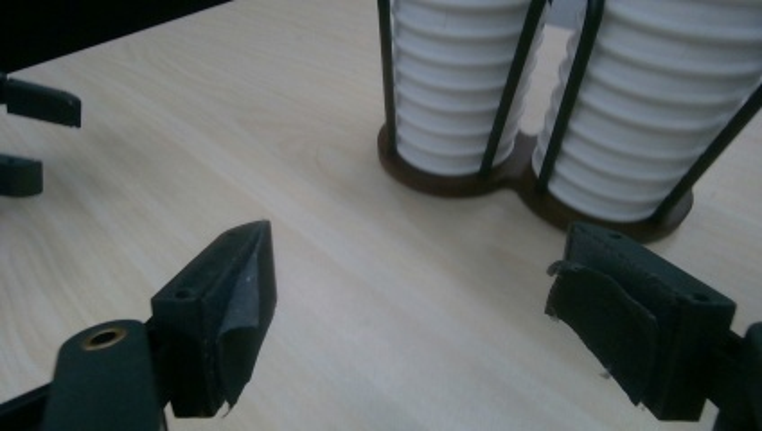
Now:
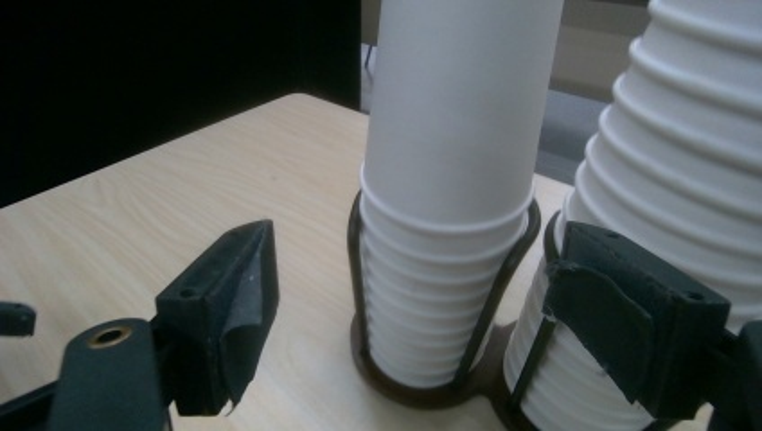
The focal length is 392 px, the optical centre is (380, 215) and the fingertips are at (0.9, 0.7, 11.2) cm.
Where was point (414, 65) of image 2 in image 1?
out of view
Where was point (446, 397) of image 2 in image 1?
[473, 185]
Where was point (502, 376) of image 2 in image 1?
[529, 169]
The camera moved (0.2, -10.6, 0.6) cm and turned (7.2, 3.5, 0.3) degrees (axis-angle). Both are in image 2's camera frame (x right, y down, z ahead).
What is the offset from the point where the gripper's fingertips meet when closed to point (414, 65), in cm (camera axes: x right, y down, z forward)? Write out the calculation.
Same point in image 1: out of view, so can't triangulate
Depth ≈ 14.4 cm
Right of the camera = (x - centre x) · depth / focal length = (414 - 380) · 14.4 / 392 = 1.2 cm
Down from the camera = (y - centre y) · depth / focal length = (65 - 215) · 14.4 / 392 = -5.5 cm
Offset = (right, down, depth) - fingertips = (1.2, -5.5, 14.4) - (0.9, 0.7, 11.2) = (0.3, -6.2, 3.2) cm
If I closed now, would that point be between the fingertips? no
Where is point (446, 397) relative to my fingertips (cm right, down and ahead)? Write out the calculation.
Same point in image 1: (473, 185)
Lens distortion: small
Without the rotation = (473, 185) rotated by (-7.2, -3.5, -0.3) degrees = (448, 234)
Disparity in y = 234 - 397 = -163 px
Pixels from centre = 234 - 215 = 19 px
Depth = (focal length · move down - pixels from centre · move ahead) / disparity = (392 · (-10.6) - 19 · 0.6) / (-163) = (-4155.2 - 11.4) / (-163) = -4166.6 / (-163) = 25.6 cm
Right of the camera = (x - centre x) · depth / focal length = (446 - 380) · 25.6 / 392 = 4.3 cm
Down from the camera = (y - centre y) · depth / focal length = (397 - 215) · 25.6 / 392 = 11.9 cm
Offset = (right, down, depth) - fingertips = (4.3, 11.9, 25.6) - (0.9, 0.7, 11.2) = (3.4, 11.2, 14.4) cm
If I closed now, would that point be between the fingertips? no
